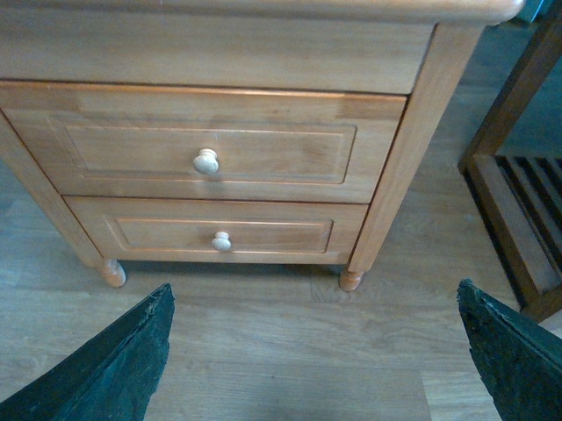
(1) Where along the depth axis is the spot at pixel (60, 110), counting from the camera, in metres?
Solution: 0.317 m
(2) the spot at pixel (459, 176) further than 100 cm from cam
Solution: no
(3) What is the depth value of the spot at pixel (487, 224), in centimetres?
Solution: 74.8 cm
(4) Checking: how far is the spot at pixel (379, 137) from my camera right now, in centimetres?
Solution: 34.3 cm
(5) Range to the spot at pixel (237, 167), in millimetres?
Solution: 374 mm
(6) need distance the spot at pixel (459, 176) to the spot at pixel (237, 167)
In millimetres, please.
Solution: 669 mm
